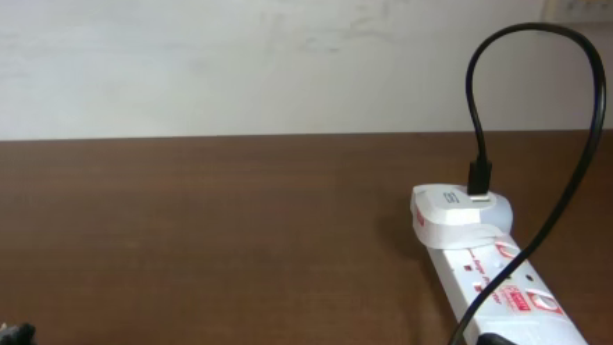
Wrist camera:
Depth comparison of the spot at [584, 305] and the spot at [203, 100]: the farther is the spot at [203, 100].
The distance between the lens and the spot at [373, 93] is 61 cm.
In this photo, of the spot at [49, 302] and the spot at [263, 128], the more distant one is the spot at [263, 128].
